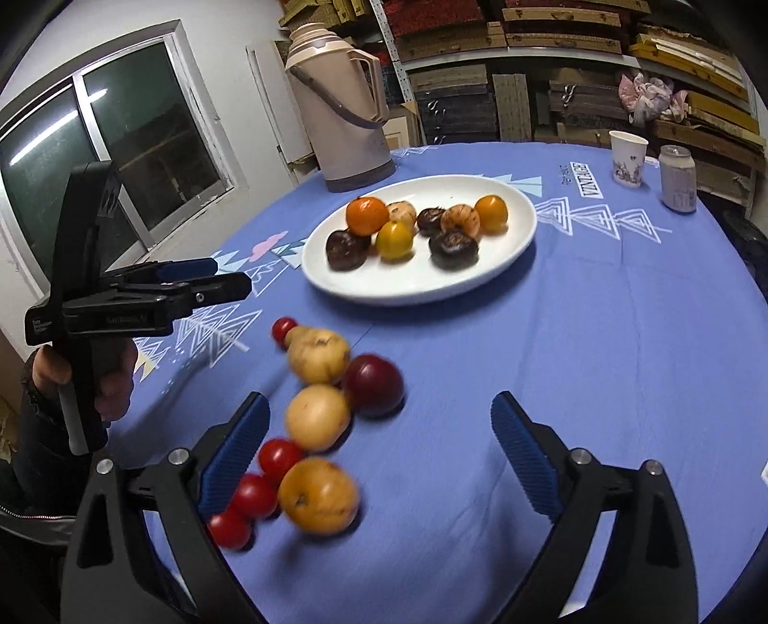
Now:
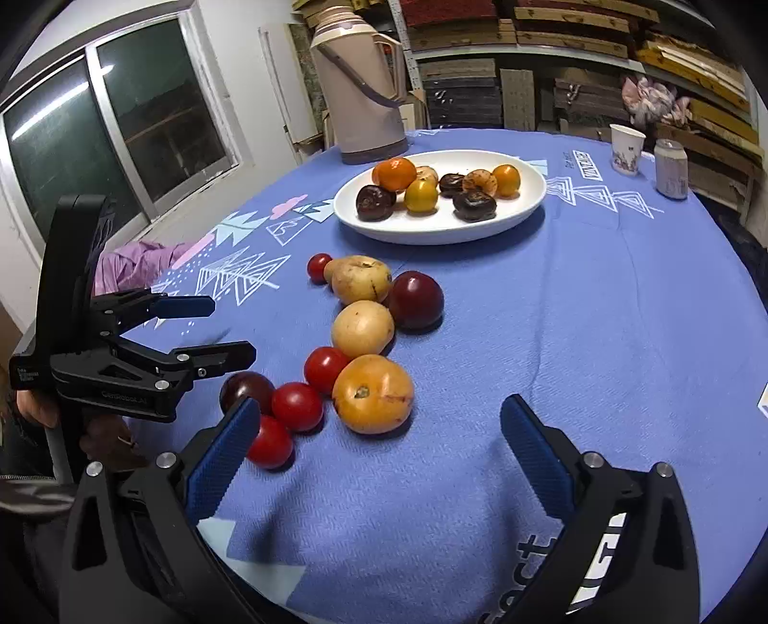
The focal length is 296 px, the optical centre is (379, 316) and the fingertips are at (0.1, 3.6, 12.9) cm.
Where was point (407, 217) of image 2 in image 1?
[380, 266]
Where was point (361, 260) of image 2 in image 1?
[317, 336]
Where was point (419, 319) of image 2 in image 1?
[375, 408]
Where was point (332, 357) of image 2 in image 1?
[283, 449]
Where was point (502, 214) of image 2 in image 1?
[485, 258]
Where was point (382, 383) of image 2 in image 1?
[318, 496]
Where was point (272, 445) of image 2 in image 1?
[231, 530]
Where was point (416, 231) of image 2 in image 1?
[382, 294]
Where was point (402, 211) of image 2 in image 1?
[376, 258]
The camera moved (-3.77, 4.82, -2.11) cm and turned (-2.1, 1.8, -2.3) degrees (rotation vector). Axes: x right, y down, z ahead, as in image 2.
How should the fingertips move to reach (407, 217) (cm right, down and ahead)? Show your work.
In image 1: (380, 266)
Lens distortion: too large to triangulate
Depth ≈ 32.3 cm
Right of the camera ≈ 3.3 cm
Down from the camera ≈ -11.3 cm
Offset = (right, down, depth) − fingertips = (3.3, -11.3, 32.3) − (0.1, 3.6, 12.9) = (3.2, -14.9, 19.4) cm
Would the fingertips close on that exact spot? no
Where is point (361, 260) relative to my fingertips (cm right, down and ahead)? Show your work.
In image 1: (317, 336)
Lens distortion: small
Corrected for the turn = (317, 336) rotated by (2.1, -1.8, 2.3) degrees = (307, 323)
Disparity in y = 323 − 260 = 63 px
Pixels from centre = 323 − 316 = 7 px
Depth = (focal length × move down − pixels from centre × move ahead) / disparity = (296 × 4.82 − 7 × (-2.11)) / 63 = (1426.72 − (-14.77)) / 63 = 1441.49 / 63 = 22.9 cm
Right of the camera = (x − centre x) × depth / focal length = (361 − 379) × 22.9 / 296 = -1.4 cm
Down from the camera = (y − centre y) × depth / focal length = (260 − 316) × 22.9 / 296 = -4.3 cm
Offset = (right, down, depth) − fingertips = (-1.4, -4.3, 22.9) − (0.1, 3.6, 12.9) = (-1.5, -7.9, 10.0) cm
Would the fingertips close on that exact spot? no
